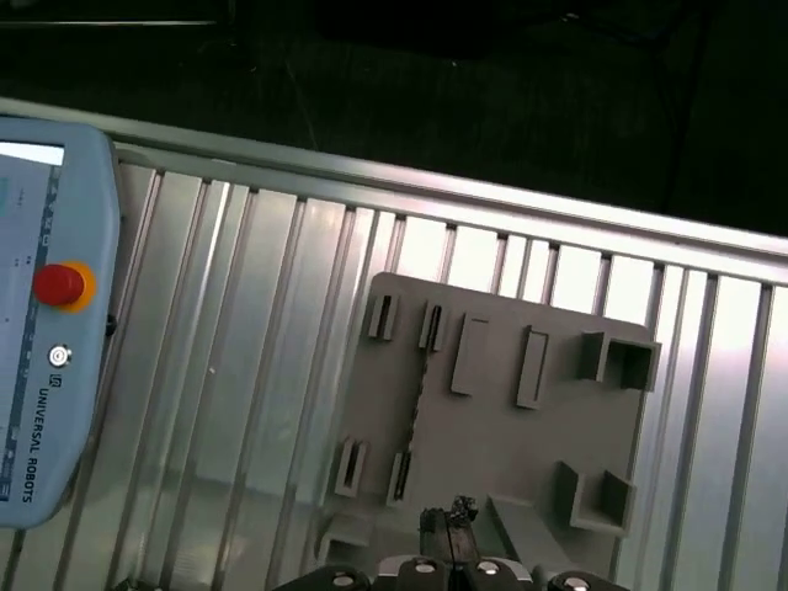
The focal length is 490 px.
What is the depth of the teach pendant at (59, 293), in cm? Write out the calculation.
True span ≈ 27.4 cm
Opposite edges: (59, 123), (59, 501)
Span in the image = 501 - 123 = 378 px
Distance = focal length × true span / span in the image = 490 × 27.4 / 378 = 35.5 cm
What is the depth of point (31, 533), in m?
0.368
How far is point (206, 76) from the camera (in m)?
1.239
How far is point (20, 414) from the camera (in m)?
0.343
